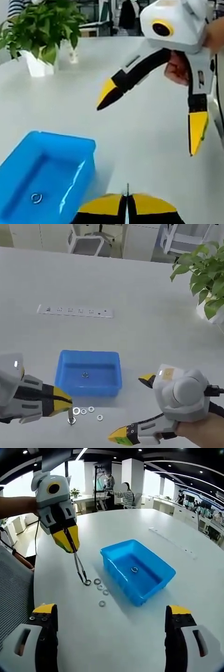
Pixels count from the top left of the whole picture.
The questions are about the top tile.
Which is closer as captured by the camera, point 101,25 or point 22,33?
point 22,33

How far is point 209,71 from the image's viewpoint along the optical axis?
197mm

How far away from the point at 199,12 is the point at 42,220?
1.046 ft

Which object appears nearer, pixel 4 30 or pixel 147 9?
pixel 147 9

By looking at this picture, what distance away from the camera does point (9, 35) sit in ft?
1.773

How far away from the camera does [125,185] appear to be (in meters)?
0.246

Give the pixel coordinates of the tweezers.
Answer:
(127, 193)

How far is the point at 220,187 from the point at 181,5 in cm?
25.7

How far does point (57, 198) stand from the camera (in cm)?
22.6

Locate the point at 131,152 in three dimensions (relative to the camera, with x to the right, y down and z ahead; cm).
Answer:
(3.3, 7.0, 30.7)

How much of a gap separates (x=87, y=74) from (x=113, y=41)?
0.854m

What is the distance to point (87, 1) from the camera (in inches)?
201.77

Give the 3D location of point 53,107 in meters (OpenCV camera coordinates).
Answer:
(-0.156, -0.013, 0.464)

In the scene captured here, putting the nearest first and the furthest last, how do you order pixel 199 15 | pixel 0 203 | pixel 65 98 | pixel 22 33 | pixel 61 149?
1. pixel 199 15
2. pixel 0 203
3. pixel 61 149
4. pixel 65 98
5. pixel 22 33

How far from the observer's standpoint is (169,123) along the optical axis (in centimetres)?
37.3

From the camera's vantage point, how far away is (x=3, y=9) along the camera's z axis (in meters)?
2.375

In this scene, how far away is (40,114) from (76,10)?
0.433m

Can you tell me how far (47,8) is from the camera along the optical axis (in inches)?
22.93
